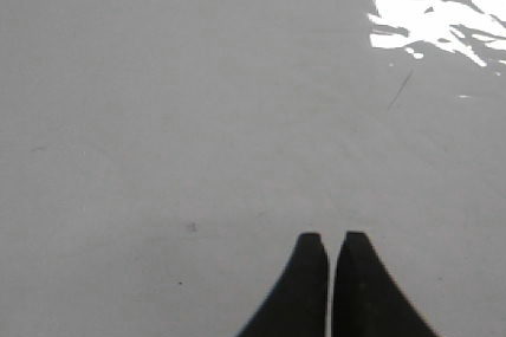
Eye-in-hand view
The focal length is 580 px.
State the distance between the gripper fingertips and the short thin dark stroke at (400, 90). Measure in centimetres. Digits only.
10.5
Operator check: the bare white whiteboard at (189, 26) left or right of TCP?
left
